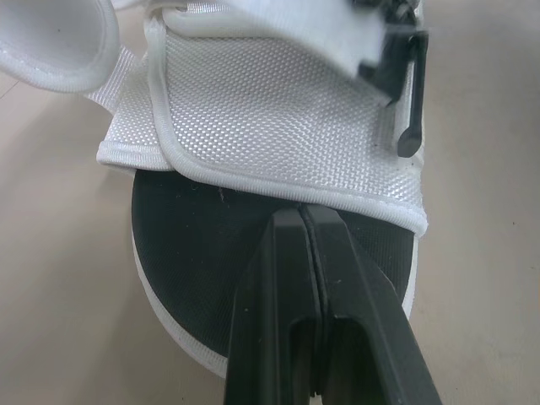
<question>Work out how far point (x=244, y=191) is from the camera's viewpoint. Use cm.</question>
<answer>About 10.4 cm from the camera.</answer>
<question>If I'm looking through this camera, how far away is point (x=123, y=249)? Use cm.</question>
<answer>Estimated at 12.4 cm.</answer>
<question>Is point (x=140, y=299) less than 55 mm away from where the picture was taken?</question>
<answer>Nope</answer>
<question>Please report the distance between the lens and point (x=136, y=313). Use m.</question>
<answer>Maybe 0.107 m.</answer>
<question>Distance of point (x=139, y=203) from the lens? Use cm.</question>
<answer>It's 10.8 cm away.</answer>
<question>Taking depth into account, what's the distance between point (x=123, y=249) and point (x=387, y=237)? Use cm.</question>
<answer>approx 9.3 cm</answer>
